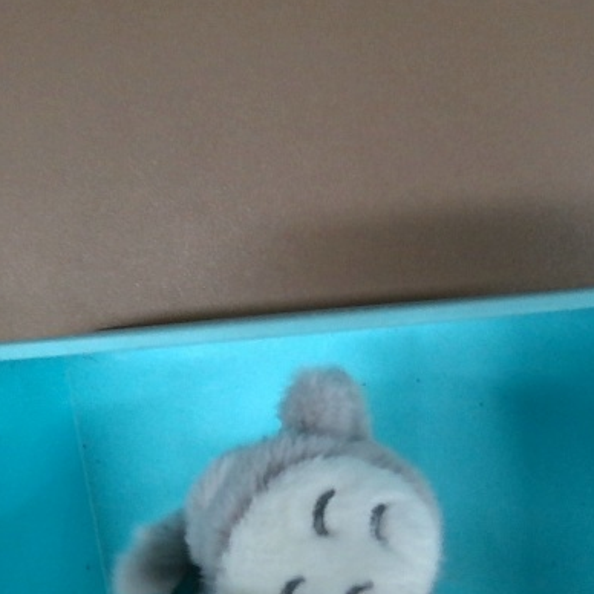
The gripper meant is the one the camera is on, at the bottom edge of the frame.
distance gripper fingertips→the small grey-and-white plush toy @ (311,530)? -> 6.1 centimetres.
